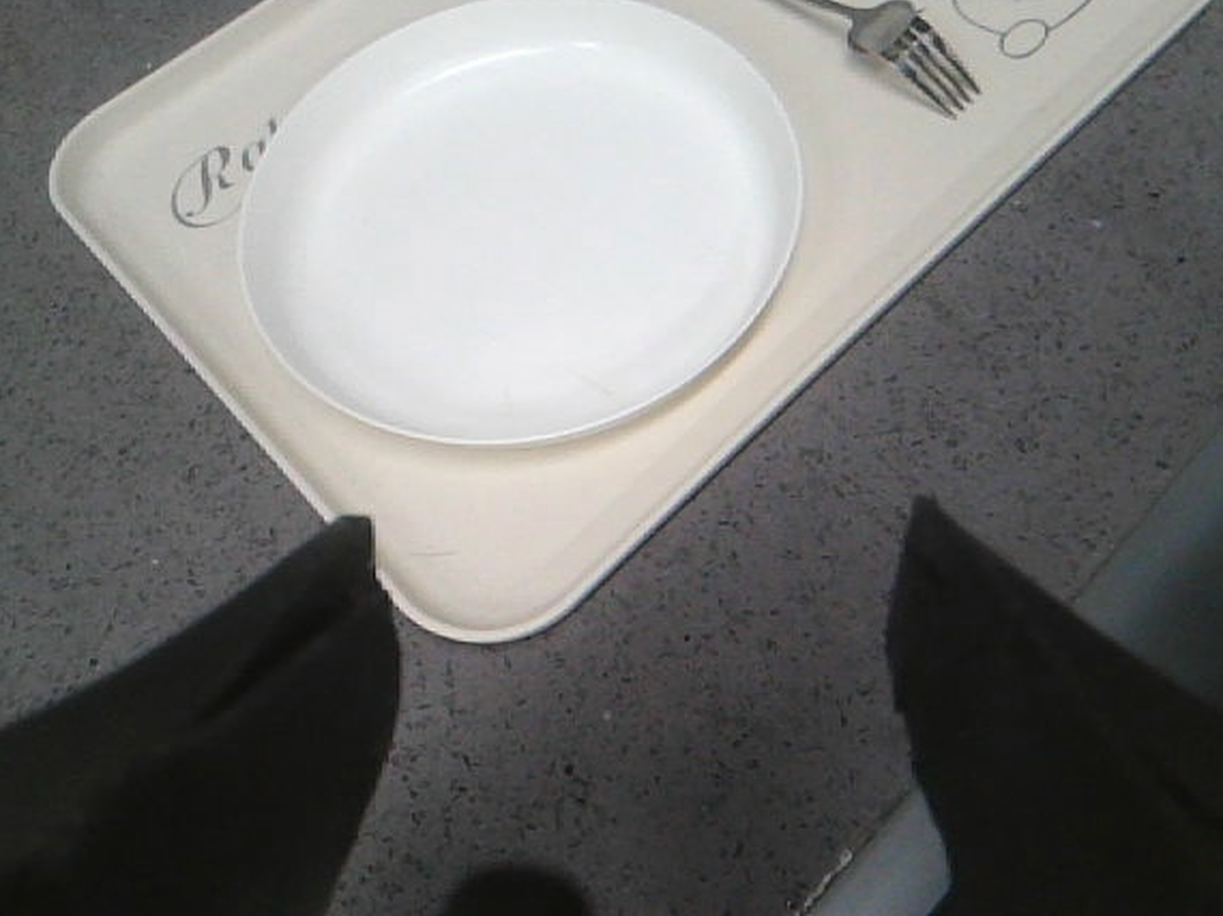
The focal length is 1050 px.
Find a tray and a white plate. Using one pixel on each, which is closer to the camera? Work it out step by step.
Tray: at (501, 535), depth ≈ 30.5 cm
White plate: at (518, 219), depth ≈ 36.3 cm
Compare the depths: 30.5 < 36.3
Closer to the camera: tray
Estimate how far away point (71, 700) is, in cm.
7.4
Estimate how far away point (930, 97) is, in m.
0.375
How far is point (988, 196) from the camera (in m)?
0.348
